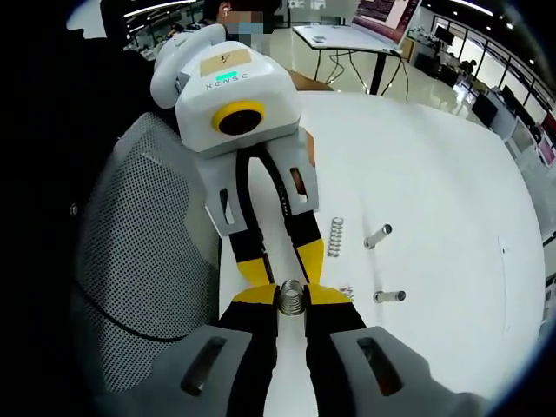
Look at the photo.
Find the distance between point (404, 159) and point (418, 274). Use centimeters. The distance is about 21.7cm.
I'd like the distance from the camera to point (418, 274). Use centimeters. Looks like 19.7cm.
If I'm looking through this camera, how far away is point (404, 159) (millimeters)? Estimated at 296mm.
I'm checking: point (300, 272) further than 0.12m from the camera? Yes.
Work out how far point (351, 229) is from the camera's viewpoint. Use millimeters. I'd estimate 239mm.
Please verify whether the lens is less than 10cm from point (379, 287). No.
